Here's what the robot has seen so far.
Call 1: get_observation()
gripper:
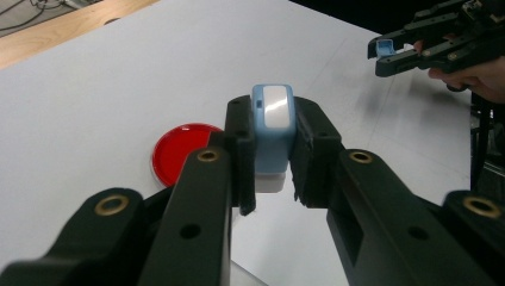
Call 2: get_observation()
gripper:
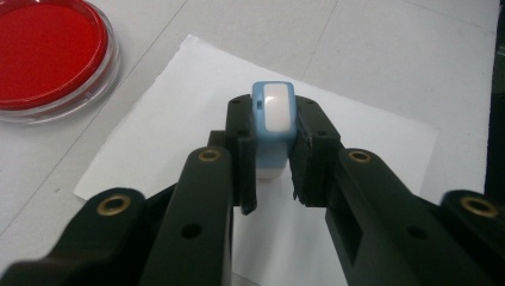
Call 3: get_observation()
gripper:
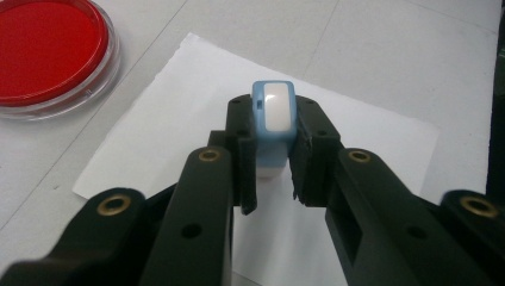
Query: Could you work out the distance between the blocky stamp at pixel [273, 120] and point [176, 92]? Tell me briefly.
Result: They're about 2.7 inches apart.
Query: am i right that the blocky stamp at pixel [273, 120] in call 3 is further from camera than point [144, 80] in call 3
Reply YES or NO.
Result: NO
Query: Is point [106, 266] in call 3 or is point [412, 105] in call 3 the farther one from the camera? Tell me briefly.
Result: Point [412, 105] in call 3 is the more distant one.
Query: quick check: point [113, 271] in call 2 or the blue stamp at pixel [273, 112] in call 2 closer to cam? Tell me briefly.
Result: Closer: point [113, 271] in call 2
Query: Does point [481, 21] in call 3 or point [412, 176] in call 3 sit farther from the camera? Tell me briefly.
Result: Point [481, 21] in call 3, by depth.
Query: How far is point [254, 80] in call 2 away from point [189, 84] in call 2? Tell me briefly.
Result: The distance is about 1.5 inches.
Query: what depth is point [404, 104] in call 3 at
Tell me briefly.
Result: 5.8 inches, roughly.
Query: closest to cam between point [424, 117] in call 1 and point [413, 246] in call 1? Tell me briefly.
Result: Point [413, 246] in call 1, I think.
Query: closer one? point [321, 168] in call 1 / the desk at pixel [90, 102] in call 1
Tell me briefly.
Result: Point [321, 168] in call 1 is in front.
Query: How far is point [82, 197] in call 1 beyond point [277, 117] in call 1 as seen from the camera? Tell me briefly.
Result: Roughly 4.2 inches.
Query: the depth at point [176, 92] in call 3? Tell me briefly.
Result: 5.6 inches.
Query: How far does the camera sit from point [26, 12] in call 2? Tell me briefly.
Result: Around 5.6 inches.
